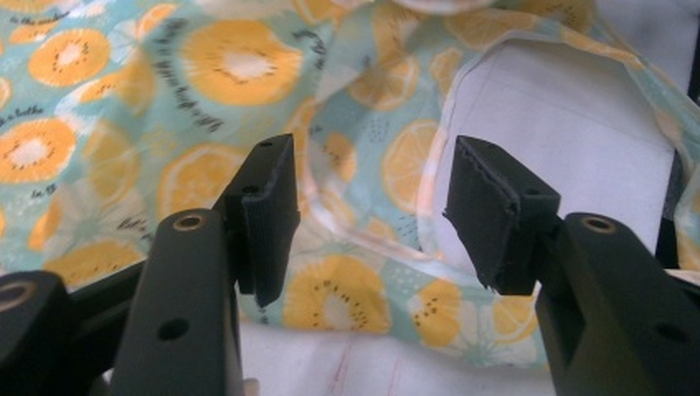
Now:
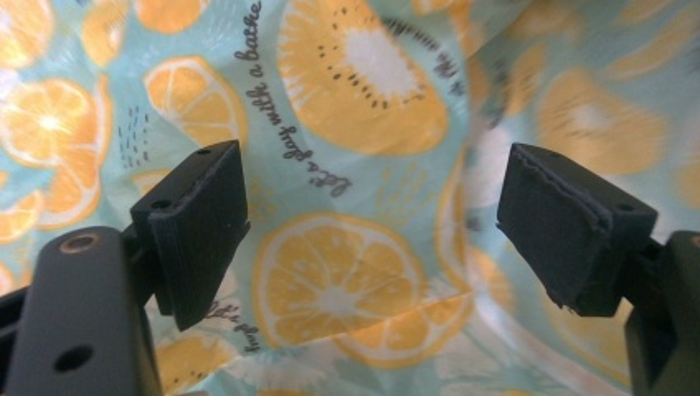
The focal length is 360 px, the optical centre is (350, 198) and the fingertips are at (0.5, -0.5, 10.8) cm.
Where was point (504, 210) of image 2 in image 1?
[450, 199]
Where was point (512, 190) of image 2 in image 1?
[456, 180]
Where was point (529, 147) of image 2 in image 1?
[469, 139]
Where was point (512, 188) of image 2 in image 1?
[456, 179]
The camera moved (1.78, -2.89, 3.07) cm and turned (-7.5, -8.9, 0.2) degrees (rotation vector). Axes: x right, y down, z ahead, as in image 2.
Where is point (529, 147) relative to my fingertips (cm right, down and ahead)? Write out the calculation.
Same point in image 1: (469, 139)
Lens distortion: small
With the camera's turn undone = (469, 139) rotated by (7.5, 8.9, -0.2) degrees = (540, 83)
Disparity in y = 83 − 147 = -64 px
Pixels from centre = 83 − 198 = -115 px
Depth = (focal length × move down − pixels from centre × move ahead) ÷ disparity = (360 × (-2.89) − (-115) × 3.07) ÷ (-64) = (-1040.4 − (-353.05)) ÷ (-64) = -687.35 ÷ (-64) = 10.7 cm
Right of the camera = (x − centre x) × depth ÷ focal length = (529 − 350) × 10.7 ÷ 360 = 5.3 cm
Down from the camera = (y − centre y) × depth ÷ focal length = (147 − 198) × 10.7 ÷ 360 = -1.5 cm
Offset = (right, down, depth) − fingertips = (5.3, -1.5, 10.7) − (0.5, -0.5, 10.8) = (4.8, -1.0, -0.1) cm
If I closed now, would that point be between the fingertips? maybe
